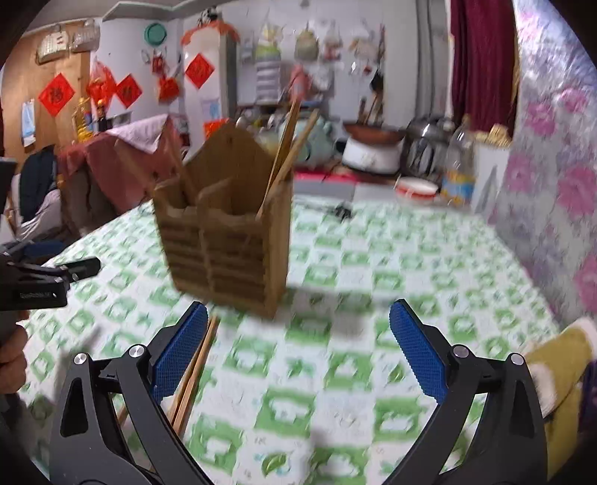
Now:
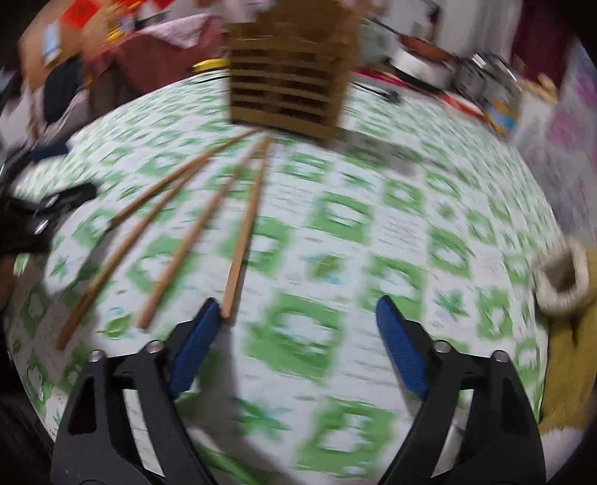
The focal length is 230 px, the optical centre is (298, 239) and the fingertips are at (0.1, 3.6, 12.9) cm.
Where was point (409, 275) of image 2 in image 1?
[353, 457]
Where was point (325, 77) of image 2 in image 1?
[256, 257]
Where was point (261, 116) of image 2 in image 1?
[203, 292]
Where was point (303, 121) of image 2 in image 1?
[244, 299]
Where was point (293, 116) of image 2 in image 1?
[233, 294]
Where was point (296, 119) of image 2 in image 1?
[237, 297]
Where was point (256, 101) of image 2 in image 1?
[195, 277]
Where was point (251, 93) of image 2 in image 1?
[188, 267]
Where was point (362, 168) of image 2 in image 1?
[305, 346]
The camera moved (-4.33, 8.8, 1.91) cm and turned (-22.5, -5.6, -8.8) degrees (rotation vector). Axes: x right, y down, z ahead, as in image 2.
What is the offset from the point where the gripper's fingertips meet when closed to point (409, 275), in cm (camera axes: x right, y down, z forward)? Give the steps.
Match in image 1: (353, 457)
Lens distortion: too large to triangulate
Depth by eye ≈ 13.9 cm
Right of the camera ≈ 7.4 cm
Down from the camera ≈ 2.4 cm
Offset = (right, down, depth) - fingertips = (7.4, 2.4, 13.9) - (0.1, 3.6, 12.9) = (7.3, -1.2, 1.0) cm
Between the fingers? no
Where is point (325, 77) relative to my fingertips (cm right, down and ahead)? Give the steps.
Match in image 1: (256, 257)
Lens distortion: too large to triangulate
Depth by eye ≈ 18.3 cm
Right of the camera ≈ 2.6 cm
Down from the camera ≈ -15.7 cm
Offset = (right, down, depth) - fingertips = (2.6, -15.7, 18.3) - (0.1, 3.6, 12.9) = (2.5, -19.3, 5.4) cm
Between the fingers? no
